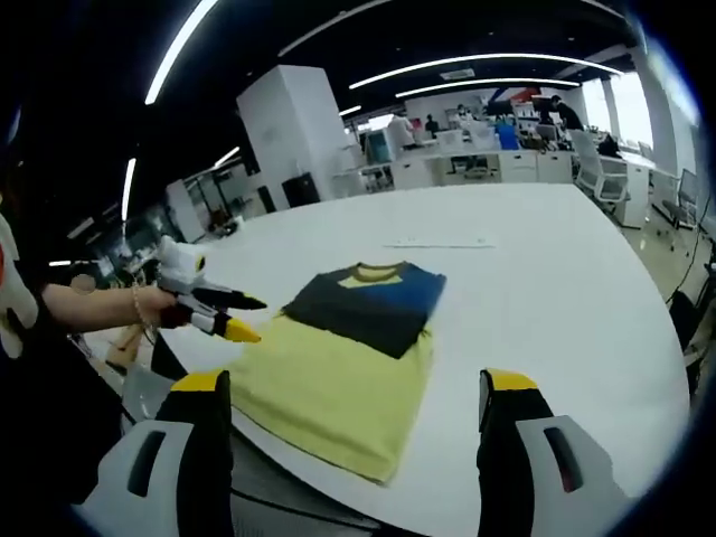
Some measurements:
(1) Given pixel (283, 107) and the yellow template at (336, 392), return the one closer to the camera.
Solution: the yellow template at (336, 392)
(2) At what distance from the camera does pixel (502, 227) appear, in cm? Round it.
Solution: 57 cm
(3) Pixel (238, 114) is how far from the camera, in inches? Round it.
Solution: 109 in
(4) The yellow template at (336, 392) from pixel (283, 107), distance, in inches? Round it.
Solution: 127 in
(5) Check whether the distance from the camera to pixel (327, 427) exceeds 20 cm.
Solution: yes
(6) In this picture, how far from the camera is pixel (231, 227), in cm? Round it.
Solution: 166 cm
